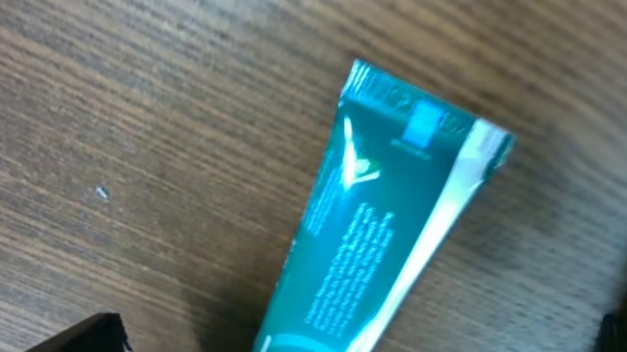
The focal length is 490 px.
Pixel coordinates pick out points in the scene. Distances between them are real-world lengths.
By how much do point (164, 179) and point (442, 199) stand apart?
62 mm

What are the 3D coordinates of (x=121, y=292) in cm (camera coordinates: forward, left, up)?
(12.8, 4.8, -2.9)

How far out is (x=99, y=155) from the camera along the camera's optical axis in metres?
0.114

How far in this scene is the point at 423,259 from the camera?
0.317 ft

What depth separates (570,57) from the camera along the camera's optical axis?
0.298 feet

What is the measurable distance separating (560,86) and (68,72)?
0.335 ft

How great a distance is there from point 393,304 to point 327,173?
0.031 metres

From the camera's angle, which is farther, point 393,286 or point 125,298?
point 125,298

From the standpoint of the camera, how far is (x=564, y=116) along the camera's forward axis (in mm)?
95

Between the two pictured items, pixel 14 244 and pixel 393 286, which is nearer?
pixel 393 286

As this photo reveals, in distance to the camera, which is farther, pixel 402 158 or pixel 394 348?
pixel 394 348

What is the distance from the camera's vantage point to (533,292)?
0.367 ft

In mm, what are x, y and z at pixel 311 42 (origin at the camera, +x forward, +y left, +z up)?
(98, 0, 27)

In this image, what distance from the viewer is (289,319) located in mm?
106

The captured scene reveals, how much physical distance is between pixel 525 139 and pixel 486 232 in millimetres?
23

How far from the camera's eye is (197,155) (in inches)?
4.36

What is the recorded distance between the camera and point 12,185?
120 millimetres

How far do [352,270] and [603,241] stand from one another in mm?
58

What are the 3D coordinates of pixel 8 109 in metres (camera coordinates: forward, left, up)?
(0.113, 0.066, 0.015)

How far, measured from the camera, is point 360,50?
0.097 m

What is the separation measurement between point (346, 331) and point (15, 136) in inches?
3.35
